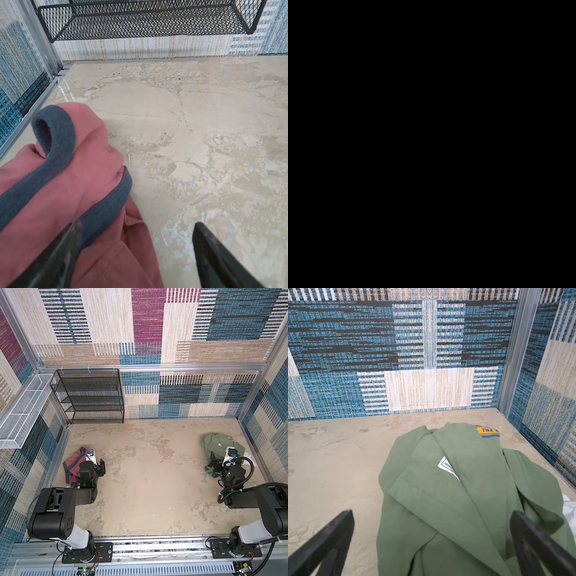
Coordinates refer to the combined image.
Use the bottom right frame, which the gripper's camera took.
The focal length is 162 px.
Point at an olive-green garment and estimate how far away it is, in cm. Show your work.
Position in the image: (453, 487)
Edge pixels: (383, 499), (563, 499)
Apparent size = 563 − 383 = 180 px
Actual size ≈ 19.3 cm
Depth = focal length × actual size / apparent size = 162 × 19.3 / 180 = 17.4 cm
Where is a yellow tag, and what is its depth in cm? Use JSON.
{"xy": [488, 430], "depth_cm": 21.0}
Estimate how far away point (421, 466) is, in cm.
19.5
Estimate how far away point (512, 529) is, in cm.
9.4
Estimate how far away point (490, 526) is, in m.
0.14
